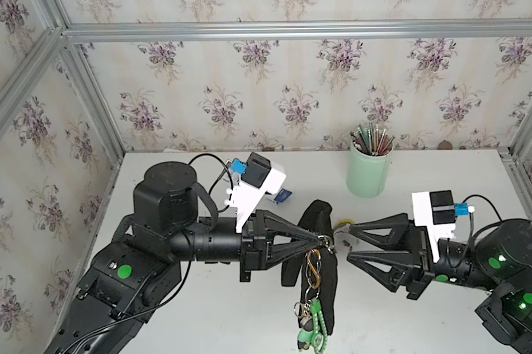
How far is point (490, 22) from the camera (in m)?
0.974
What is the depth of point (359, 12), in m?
0.973
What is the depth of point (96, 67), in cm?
106.7
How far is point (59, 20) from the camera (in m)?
0.927
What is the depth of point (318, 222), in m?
0.723
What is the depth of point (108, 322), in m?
0.420
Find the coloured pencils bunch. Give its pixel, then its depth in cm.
(374, 140), 107.3 cm
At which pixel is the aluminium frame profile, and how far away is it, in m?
(466, 24), 0.964 m
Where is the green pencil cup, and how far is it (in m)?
(366, 178), 1.118 m
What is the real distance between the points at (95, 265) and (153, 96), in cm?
78.9
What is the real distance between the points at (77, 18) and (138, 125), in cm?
33.0
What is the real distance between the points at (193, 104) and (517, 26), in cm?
84.0
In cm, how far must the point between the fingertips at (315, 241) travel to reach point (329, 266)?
4.2
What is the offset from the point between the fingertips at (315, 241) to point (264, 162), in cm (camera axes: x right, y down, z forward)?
-6.2, -10.1, -5.8
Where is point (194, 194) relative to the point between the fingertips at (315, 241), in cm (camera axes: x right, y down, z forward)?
-13.9, -6.4, -8.0
